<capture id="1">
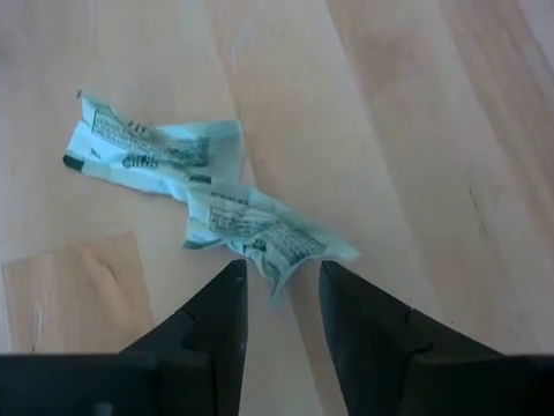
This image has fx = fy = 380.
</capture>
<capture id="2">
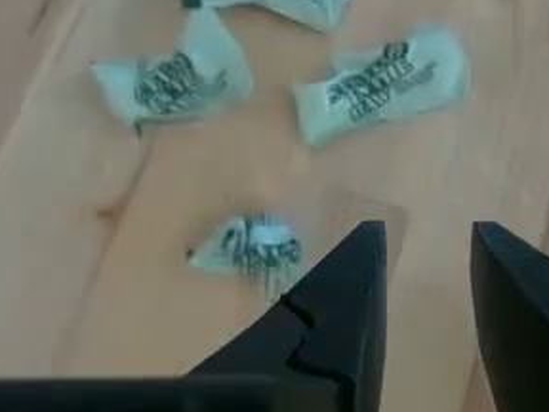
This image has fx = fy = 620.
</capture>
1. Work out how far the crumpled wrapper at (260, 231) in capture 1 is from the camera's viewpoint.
about 4.5 inches
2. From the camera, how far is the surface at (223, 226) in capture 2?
about 7.7 inches
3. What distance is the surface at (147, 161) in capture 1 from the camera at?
about 4.6 inches
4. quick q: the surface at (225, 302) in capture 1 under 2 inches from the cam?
no
